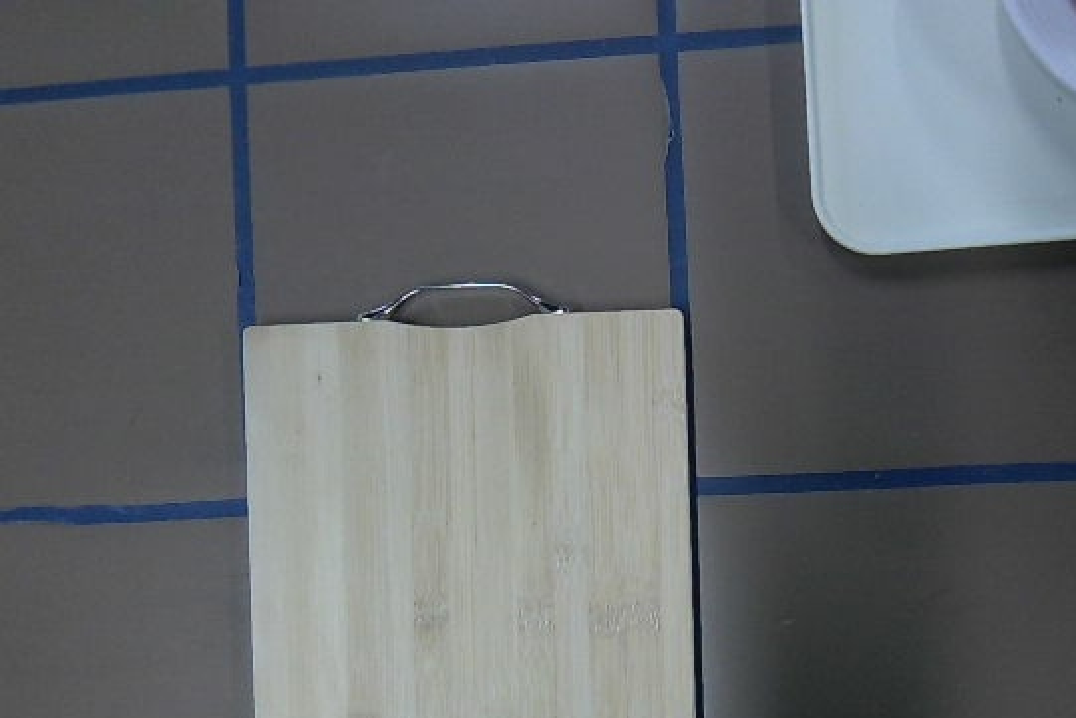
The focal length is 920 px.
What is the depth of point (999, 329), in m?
0.480
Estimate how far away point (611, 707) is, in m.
0.501
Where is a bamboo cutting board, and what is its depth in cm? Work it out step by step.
Position in the image: (470, 492)
Edge pixels: (254, 634), (691, 622)
Size in the image = sqrt((691 - 254)^2 + (634 - 622)^2) = 437 px
Actual size: about 24.6 cm
Distance = focal length * actual size / size in the image = 920 * 24.6 / 437 = 51.8 cm
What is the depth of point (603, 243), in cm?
50.0
